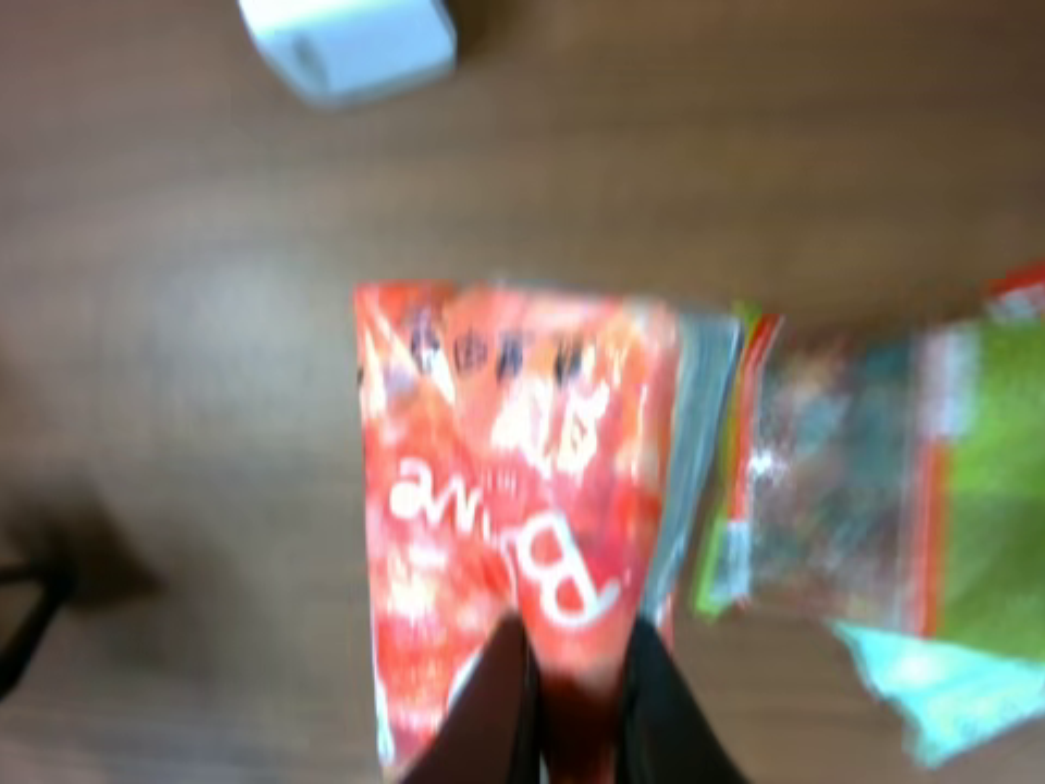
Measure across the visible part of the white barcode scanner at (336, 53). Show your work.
Actual size ≈ 9.1 cm
Edge pixels: (262, 53), (453, 53)
Size in pixels = 453 - 262 = 191 px
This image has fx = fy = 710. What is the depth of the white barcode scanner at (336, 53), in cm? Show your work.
Depth = focal length × actual size / size in pixels = 710 × 9.1 / 191 = 33.8 cm
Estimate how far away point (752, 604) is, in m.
0.324
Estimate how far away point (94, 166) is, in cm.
40.9
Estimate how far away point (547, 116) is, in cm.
35.6
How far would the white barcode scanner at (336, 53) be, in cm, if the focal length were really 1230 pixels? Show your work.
Depth = focal length × actual size / size in pixels = 1230 × 9.1 / 191 = 58.6 cm
